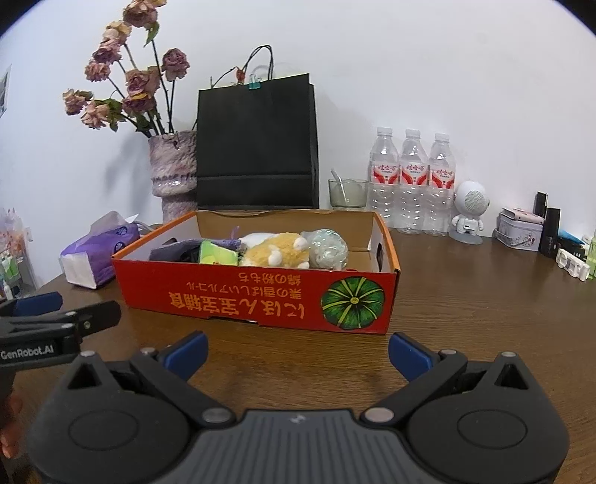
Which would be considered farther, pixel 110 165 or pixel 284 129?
pixel 110 165

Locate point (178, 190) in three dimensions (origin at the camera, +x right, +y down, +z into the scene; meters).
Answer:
(-0.273, -0.177, 0.568)

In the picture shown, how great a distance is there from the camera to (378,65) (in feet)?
1.54

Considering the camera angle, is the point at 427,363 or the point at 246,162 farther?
the point at 246,162

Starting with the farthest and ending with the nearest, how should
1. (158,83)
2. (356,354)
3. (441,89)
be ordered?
1. (441,89)
2. (158,83)
3. (356,354)

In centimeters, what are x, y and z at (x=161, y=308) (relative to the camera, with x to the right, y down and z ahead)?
(-16.6, 4.9, 30.1)

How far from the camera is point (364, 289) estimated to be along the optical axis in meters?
0.24

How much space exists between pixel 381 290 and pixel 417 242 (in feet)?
1.09

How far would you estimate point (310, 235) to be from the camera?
1.277 feet

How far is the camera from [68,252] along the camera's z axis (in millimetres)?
344

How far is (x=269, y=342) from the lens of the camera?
0.26 m

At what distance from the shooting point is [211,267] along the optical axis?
257 millimetres

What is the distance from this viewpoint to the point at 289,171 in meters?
0.50

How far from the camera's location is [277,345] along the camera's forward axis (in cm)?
25.6

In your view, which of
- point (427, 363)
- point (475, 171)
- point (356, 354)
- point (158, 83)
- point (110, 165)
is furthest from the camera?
point (110, 165)

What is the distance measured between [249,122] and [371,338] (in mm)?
457

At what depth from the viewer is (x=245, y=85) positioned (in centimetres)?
47.1

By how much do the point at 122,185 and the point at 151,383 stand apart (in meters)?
0.90

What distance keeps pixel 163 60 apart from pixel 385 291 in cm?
58.0

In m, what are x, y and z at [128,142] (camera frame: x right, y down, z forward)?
(-0.528, -0.390, 0.672)

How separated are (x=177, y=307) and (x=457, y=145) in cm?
62.7

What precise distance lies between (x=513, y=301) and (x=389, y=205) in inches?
12.92

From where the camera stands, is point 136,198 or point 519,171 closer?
point 519,171
